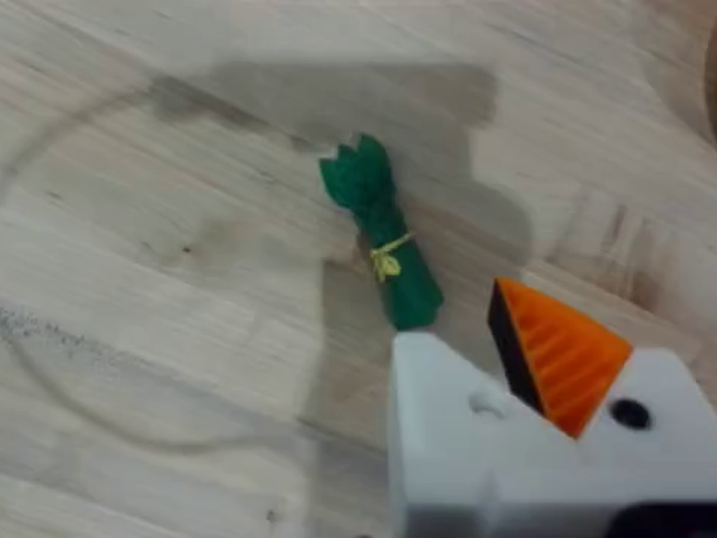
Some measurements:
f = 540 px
Input: i need the depth for point (136,314)
A. 7.9 centimeters
B. 15.0 centimeters
C. 4.2 centimeters
D. 28.5 centimeters
Output: D. 28.5 centimeters
Input: How far does point (613,157) lie from the point of view of this shot?
A. 60.0 centimeters
B. 86.6 centimeters
C. 41.6 centimeters
D. 28.8 centimeters
Output: D. 28.8 centimeters
Input: Let me know the depth of point (595,35).
A. 57.0 centimeters
B. 27.5 centimeters
Output: B. 27.5 centimeters
Input: Point (87,26): less than 40 centimeters from camera?
A. No
B. Yes
Output: B. Yes
Input: How far into the scene is point (474,260), counting from the camera?
A. 29.4 centimeters
B. 41.1 centimeters
Output: A. 29.4 centimeters
Input: Tell me how far it is between point (136,314) and point (595,35).
A. 114.7 centimeters
B. 56.2 centimeters
C. 27.6 centimeters
Output: C. 27.6 centimeters
Input: Guess how far point (480,339) is from the lens.
A. 8.0 centimeters
B. 15.6 centimeters
C. 30.4 centimeters
Output: C. 30.4 centimeters
